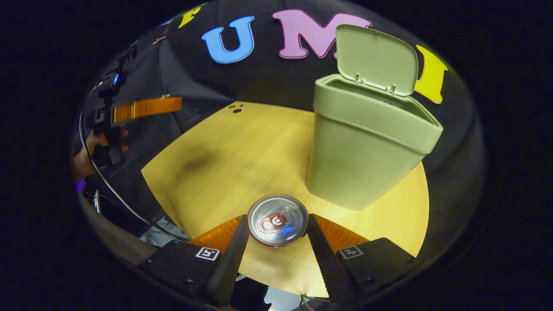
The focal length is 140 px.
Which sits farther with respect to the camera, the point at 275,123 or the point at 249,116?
the point at 249,116

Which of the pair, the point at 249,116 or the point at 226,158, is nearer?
the point at 226,158

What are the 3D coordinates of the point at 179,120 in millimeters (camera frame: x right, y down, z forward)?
(-721, -333, 802)

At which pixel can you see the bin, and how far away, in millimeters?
[367, 147], 153 millimeters

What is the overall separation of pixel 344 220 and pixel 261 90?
28.03 inches

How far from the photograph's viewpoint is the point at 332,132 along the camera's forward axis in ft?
0.58

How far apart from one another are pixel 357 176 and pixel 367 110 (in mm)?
122

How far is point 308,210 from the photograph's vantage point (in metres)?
0.29

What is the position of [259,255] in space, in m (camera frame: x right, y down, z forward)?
(-0.033, 0.214, 0.212)

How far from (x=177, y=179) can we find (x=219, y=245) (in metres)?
0.41

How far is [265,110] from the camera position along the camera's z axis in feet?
2.21

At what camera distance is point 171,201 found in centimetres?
30.9

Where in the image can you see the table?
[224,155]

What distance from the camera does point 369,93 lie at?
23.2cm

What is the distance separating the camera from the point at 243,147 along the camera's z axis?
1.523 ft

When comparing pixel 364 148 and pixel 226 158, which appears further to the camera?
pixel 226 158

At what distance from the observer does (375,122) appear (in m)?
0.13

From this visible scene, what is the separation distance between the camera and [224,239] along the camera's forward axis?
0.294 feet

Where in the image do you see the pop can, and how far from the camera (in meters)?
(278, 220), 0.126 meters
